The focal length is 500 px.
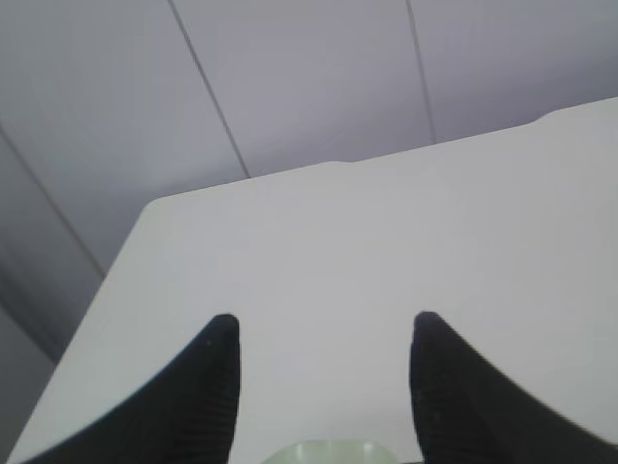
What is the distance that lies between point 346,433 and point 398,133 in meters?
0.67

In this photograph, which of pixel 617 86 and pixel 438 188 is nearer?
pixel 438 188

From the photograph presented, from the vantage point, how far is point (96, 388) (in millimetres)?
678

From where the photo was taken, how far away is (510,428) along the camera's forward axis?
7.3 centimetres

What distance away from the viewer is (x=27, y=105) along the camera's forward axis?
0.99 meters

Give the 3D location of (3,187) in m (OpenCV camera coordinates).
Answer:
(-0.672, -0.098, 1.123)

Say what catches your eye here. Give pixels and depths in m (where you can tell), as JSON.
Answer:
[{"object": "plain white bench", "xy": [397, 252], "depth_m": 0.709}, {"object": "grey panelled wall", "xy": [294, 71], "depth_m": 0.946}, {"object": "pale green translucent glass plate", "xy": [330, 460]}]

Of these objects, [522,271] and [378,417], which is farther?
[522,271]

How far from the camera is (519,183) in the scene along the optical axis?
29.61 inches

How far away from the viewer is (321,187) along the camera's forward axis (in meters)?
0.91

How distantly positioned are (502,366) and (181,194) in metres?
0.74

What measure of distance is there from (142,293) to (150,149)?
354 mm

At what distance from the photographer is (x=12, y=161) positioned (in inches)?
42.48

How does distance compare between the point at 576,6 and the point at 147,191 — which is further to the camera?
the point at 147,191

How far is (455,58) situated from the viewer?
3.055 feet

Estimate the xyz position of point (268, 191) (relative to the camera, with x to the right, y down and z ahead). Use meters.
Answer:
(-0.078, -0.077, 0.956)

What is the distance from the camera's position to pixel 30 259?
4.116 feet

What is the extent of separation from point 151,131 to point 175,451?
39.87 inches
